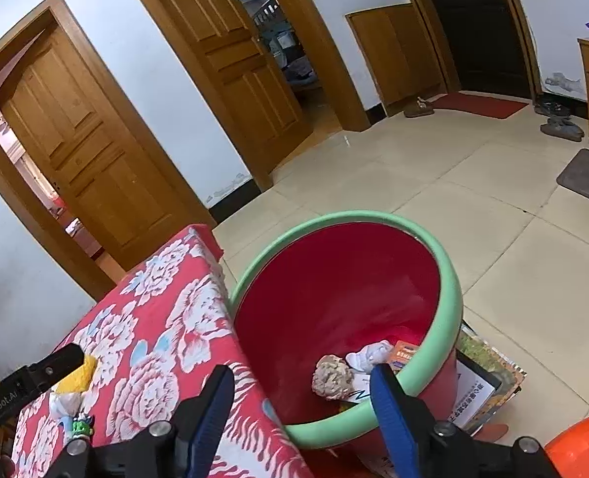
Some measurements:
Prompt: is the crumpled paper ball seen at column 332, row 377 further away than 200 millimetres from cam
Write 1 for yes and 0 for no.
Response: 1

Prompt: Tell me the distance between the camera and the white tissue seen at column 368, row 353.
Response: Roughly 413 millimetres

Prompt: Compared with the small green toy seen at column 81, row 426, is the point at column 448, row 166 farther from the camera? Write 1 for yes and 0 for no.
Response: 1

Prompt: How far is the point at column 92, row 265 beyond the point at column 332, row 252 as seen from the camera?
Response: Roughly 1399 millimetres

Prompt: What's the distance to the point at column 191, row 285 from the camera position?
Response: Roughly 345 millimetres

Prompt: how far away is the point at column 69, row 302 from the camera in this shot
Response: Roughly 1597 millimetres

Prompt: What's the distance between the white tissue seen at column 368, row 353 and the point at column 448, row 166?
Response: Roughly 1227 millimetres

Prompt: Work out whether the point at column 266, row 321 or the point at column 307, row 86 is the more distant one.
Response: The point at column 307, row 86

